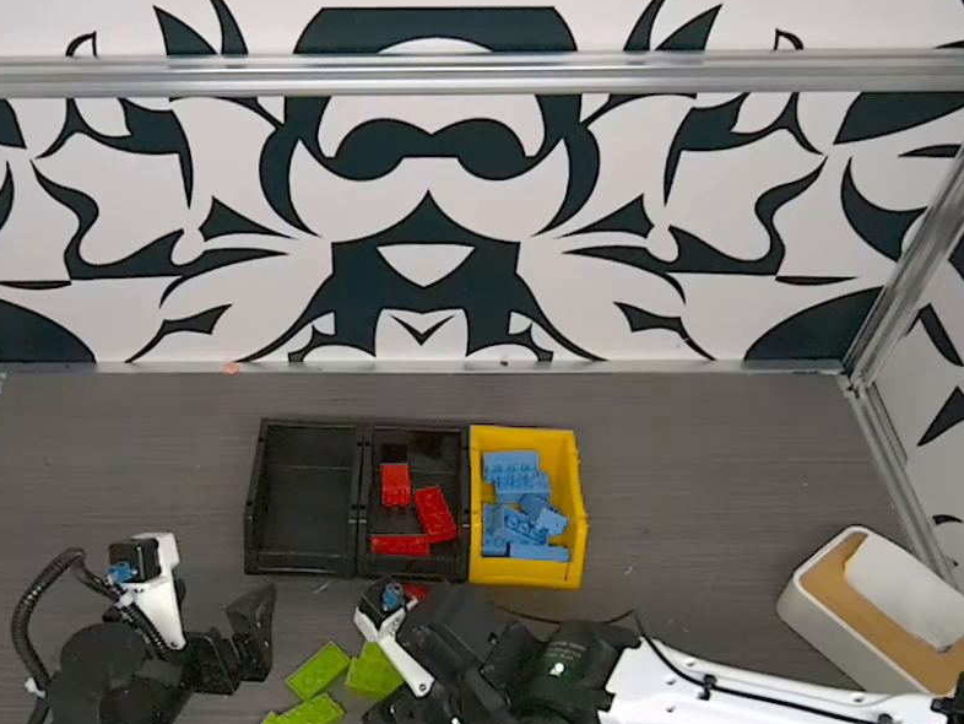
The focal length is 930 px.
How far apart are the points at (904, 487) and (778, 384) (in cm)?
20.3
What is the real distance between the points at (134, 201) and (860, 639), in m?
0.923
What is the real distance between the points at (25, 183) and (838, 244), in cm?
97.9
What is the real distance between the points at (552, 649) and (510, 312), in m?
0.702
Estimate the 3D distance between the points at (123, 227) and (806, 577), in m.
0.870
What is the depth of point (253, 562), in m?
1.008
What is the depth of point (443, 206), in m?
1.110
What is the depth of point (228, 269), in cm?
116.0
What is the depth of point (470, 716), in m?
0.681
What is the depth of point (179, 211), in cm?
110.5
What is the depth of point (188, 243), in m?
1.129
